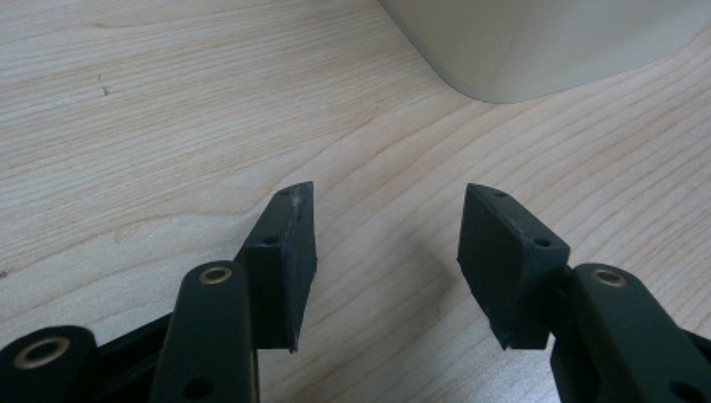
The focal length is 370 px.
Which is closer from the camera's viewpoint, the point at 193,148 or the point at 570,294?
the point at 570,294

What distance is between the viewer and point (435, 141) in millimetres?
137

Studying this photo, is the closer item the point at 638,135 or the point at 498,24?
the point at 498,24

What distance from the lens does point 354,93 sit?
0.476 ft

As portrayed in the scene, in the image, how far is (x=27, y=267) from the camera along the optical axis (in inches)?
4.03

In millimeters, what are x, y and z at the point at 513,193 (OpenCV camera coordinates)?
(56, -3, 129)

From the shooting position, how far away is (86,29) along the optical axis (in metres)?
0.149

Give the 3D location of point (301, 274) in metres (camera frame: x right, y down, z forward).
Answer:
(-0.012, 0.016, 0.081)

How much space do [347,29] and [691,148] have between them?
0.500 ft

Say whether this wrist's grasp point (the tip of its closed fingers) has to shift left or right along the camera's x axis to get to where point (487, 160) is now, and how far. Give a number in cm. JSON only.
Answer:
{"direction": "right", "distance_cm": 3.9}

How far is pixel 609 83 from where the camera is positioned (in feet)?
0.533

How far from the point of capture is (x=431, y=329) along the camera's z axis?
0.104 m

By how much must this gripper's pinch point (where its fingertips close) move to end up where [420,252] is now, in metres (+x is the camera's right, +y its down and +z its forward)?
(0.011, 0.009, 0.001)

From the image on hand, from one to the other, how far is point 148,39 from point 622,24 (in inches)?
7.22

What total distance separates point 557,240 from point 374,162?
72 mm

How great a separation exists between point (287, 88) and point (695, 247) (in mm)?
157

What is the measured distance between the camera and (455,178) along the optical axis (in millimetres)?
130

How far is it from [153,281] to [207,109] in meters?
0.065

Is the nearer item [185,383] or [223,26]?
[185,383]

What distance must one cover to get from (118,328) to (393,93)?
0.122m

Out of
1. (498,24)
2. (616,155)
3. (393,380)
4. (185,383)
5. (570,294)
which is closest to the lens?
(185,383)

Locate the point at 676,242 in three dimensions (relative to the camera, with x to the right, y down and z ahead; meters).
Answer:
(0.111, 0.014, 0.125)

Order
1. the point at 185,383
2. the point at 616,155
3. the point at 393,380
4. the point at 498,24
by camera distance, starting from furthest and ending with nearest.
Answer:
1. the point at 616,155
2. the point at 498,24
3. the point at 393,380
4. the point at 185,383

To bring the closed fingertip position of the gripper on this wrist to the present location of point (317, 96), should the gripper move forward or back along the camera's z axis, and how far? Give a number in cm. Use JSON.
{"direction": "forward", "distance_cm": 2.9}

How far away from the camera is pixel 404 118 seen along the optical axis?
0.141 metres

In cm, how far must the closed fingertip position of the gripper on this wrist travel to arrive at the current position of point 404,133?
4.2

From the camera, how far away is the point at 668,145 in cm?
14.7
